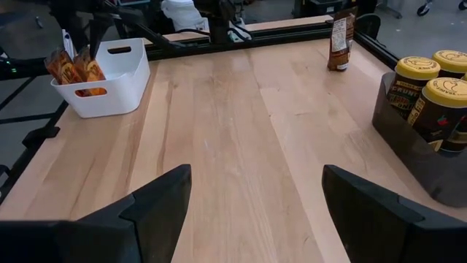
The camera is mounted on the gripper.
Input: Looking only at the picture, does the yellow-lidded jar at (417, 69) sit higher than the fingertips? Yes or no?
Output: yes
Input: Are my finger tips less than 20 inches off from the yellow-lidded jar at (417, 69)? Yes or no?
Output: yes
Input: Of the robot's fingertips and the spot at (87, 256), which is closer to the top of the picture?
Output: the robot's fingertips
